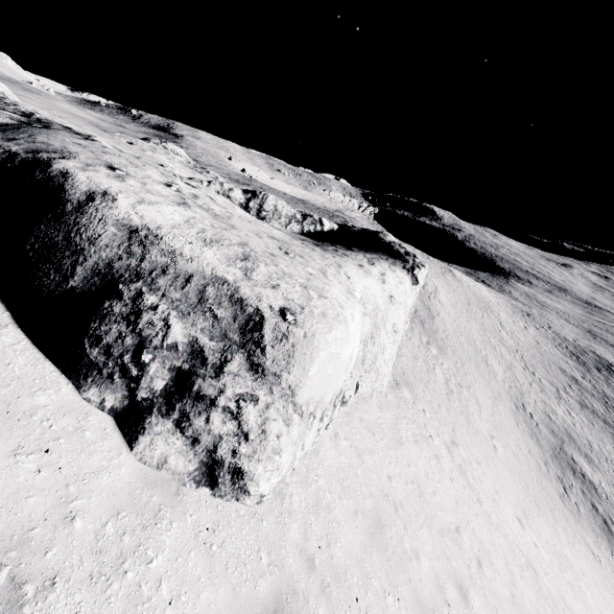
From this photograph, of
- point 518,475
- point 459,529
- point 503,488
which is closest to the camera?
point 459,529

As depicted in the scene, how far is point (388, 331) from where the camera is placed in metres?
15.4

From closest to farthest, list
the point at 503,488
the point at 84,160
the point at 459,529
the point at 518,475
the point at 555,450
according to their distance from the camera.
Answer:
the point at 84,160, the point at 459,529, the point at 503,488, the point at 518,475, the point at 555,450

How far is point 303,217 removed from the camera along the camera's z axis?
22.6 metres

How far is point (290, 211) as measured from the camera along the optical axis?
2203cm

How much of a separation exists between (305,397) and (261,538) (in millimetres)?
2689

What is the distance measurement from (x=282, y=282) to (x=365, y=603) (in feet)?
22.2

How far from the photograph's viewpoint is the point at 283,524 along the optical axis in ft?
19.6

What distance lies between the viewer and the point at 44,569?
344 centimetres

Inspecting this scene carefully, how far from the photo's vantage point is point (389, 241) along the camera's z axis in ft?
71.9

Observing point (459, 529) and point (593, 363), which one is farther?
point (593, 363)

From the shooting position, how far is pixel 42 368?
5234 mm

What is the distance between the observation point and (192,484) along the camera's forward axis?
5.32m

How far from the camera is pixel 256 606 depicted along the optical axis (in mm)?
4520

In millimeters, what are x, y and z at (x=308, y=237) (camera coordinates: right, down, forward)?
(99, -4800, 21188)

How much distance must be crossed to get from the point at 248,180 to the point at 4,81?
193 ft

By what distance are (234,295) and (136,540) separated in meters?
4.35

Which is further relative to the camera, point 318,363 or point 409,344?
point 409,344

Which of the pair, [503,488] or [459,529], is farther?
[503,488]

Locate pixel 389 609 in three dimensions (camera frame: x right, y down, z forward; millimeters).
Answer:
(1625, 5997, 6082)

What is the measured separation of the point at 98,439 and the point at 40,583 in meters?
1.85

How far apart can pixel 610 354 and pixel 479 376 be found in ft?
169

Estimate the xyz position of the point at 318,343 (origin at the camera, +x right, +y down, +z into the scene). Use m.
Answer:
(0.28, 0.86, 7.18)
